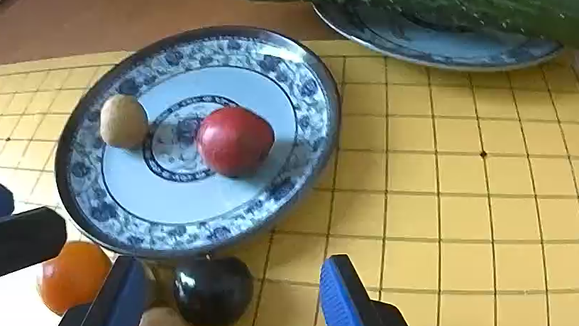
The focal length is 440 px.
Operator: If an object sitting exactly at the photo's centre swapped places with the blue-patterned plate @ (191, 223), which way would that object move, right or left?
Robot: left
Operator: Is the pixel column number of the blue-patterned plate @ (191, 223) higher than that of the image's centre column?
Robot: no
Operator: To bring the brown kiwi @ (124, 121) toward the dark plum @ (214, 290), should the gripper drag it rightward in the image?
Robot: yes
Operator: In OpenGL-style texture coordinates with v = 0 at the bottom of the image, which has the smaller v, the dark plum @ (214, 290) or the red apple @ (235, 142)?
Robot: the dark plum
